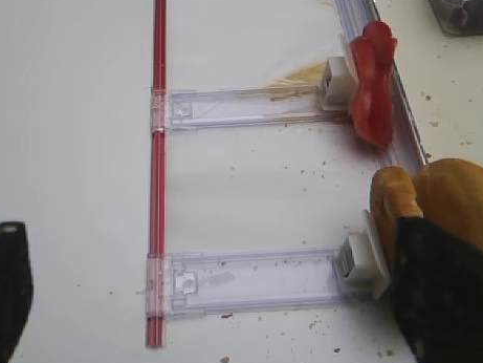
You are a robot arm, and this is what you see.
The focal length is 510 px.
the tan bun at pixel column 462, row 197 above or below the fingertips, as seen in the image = above
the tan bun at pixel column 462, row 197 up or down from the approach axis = down
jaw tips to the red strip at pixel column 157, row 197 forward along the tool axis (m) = 0.222
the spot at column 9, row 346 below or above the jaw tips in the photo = below
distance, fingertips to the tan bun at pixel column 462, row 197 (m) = 0.195
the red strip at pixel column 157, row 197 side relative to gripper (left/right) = left
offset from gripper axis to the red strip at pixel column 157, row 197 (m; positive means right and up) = -0.035, -0.104
